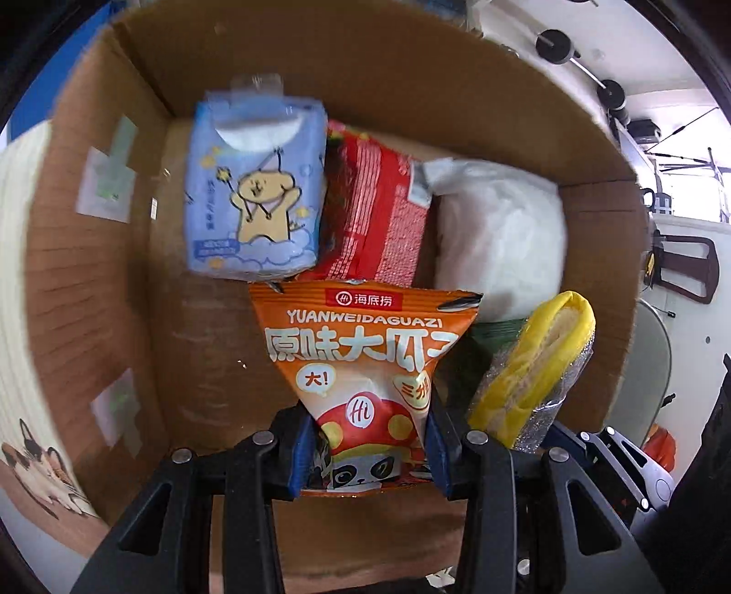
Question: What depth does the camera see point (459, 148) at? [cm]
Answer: About 15.7 centimeters.

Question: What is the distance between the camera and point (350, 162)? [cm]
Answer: About 12.4 centimeters.

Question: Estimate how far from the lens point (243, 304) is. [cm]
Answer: About 15.3 centimeters.

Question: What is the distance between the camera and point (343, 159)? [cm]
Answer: About 12.6 centimeters.

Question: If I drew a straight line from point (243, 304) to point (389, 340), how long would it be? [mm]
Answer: About 103 millimeters.

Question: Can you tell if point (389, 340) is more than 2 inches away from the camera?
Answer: Yes.

